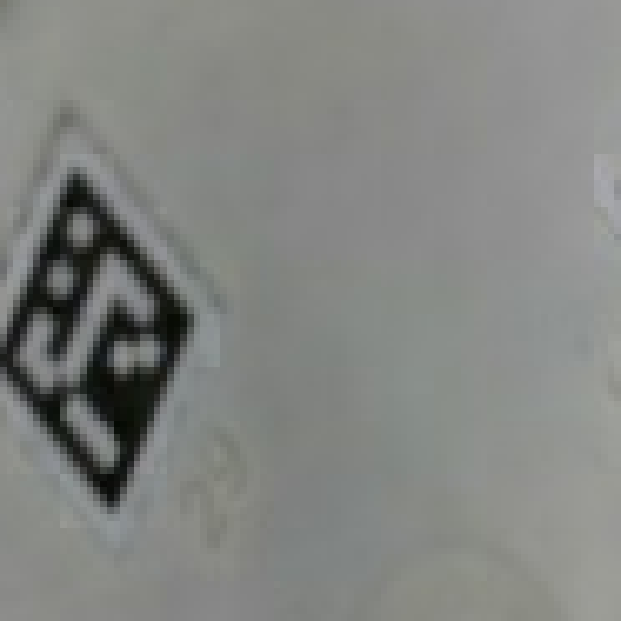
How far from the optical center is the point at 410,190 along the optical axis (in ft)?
0.471

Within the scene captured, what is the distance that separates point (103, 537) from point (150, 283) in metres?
0.021

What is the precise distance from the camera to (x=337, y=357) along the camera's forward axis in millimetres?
145

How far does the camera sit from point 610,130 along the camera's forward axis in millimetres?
141

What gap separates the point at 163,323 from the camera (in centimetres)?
14.7

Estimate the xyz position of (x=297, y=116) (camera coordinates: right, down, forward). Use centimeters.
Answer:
(-0.2, -1.5, 14.4)

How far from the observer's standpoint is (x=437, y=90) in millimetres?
143

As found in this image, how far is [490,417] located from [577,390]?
0.040 ft

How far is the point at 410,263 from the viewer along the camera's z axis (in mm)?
144

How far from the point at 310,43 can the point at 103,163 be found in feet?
0.097

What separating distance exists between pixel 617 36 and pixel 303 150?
43 mm

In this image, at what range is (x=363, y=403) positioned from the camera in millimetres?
145

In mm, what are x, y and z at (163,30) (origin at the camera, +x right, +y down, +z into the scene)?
(-20, -21, 145)

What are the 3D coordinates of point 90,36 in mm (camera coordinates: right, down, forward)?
(-30, -21, 146)

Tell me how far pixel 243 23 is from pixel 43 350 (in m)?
0.037

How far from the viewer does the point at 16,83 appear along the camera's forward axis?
0.147m

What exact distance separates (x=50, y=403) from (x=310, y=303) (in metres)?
0.037

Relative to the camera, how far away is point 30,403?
0.148 metres
